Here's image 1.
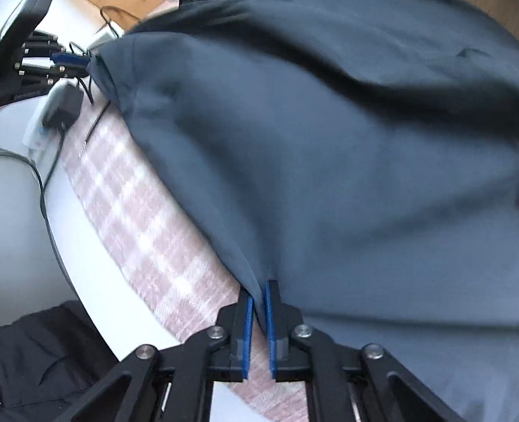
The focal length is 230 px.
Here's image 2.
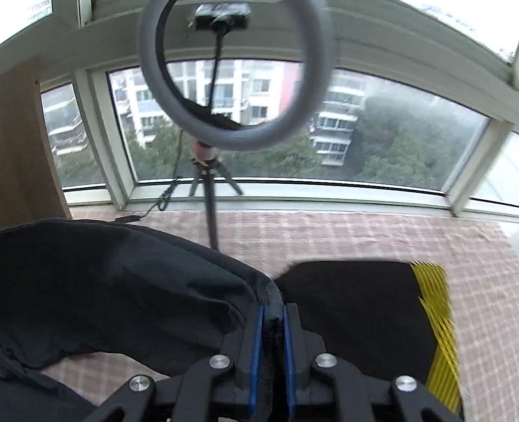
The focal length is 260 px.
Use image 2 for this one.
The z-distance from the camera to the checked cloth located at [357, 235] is 0.524 meters.
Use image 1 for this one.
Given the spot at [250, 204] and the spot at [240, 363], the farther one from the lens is the spot at [250, 204].
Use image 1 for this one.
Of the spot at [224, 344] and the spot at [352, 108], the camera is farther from the spot at [352, 108].
